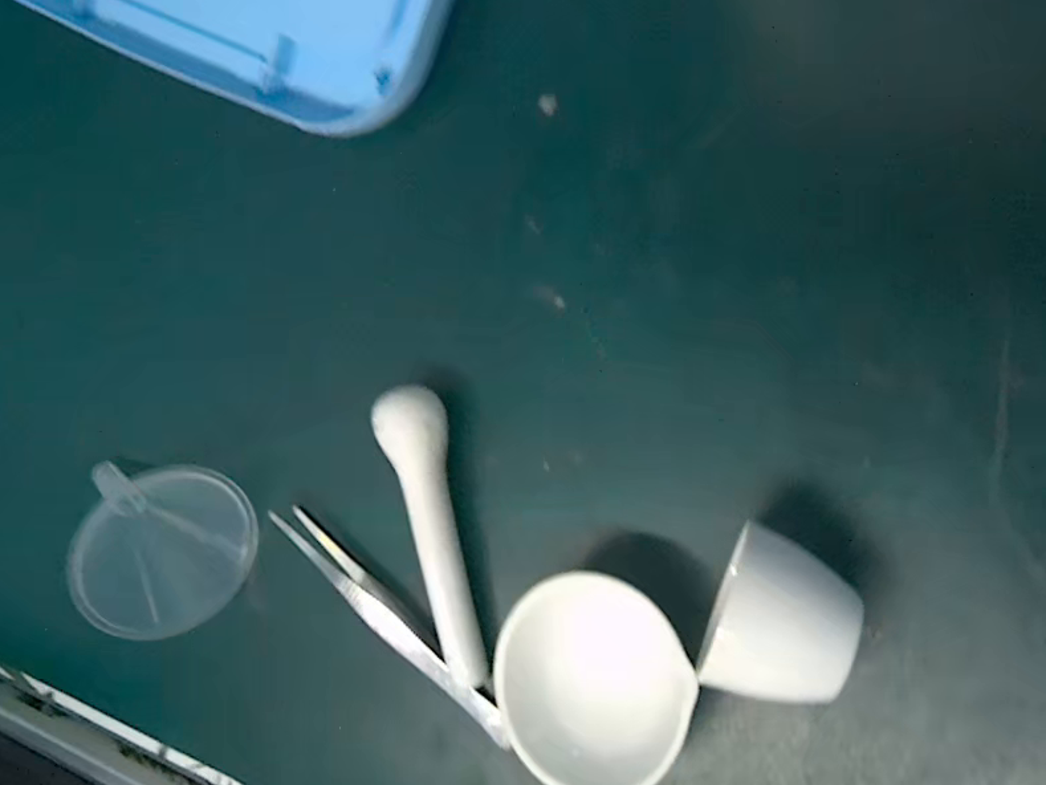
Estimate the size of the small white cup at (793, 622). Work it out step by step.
Actual size ≈ 4.0 cm
Edges: (716, 599), (858, 642)
Size in the image = sqrt((858 - 716)^2 + (642 - 599)^2) = 148 px
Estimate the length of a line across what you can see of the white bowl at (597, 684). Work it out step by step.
Actual size ≈ 6.3 cm
Edges: (508, 730), (680, 644)
Size in the image = sqrt((680 - 508)^2 + (730 - 644)^2) = 192 px
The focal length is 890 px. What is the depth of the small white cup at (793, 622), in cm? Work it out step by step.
Depth = focal length * actual size / size in the image = 890 * 4.0 / 148 = 24.1 cm
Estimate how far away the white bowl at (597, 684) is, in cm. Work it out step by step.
Depth = focal length * actual size / size in the image = 890 * 6.3 / 192 = 29.2 cm
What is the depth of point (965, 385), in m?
0.255
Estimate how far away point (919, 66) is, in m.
0.259
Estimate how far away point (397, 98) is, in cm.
31.4
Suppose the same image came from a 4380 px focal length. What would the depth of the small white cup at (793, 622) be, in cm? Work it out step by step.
Depth = focal length * actual size / size in the image = 4380 * 4.0 / 148 = 118.4 cm
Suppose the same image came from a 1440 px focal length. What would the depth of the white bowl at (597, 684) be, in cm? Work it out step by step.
Depth = focal length * actual size / size in the image = 1440 * 6.3 / 192 = 47.2 cm
